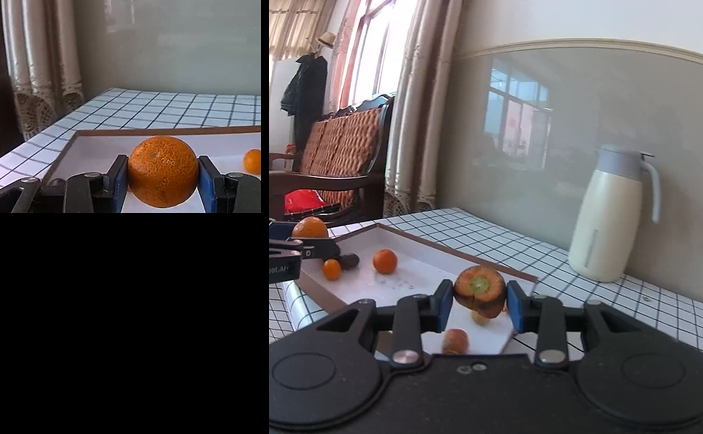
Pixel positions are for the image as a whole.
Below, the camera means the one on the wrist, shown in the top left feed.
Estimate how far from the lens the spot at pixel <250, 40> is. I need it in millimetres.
625 mm.
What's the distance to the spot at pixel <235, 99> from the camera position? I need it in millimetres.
625 mm.
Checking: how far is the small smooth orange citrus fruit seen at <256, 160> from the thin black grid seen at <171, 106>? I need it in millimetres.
306 mm.
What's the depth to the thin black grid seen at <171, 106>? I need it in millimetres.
628 mm.
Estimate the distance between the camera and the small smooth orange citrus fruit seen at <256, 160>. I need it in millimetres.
338 mm.
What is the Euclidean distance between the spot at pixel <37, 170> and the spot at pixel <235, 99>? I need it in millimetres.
451 mm.
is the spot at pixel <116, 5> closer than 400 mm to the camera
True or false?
False.
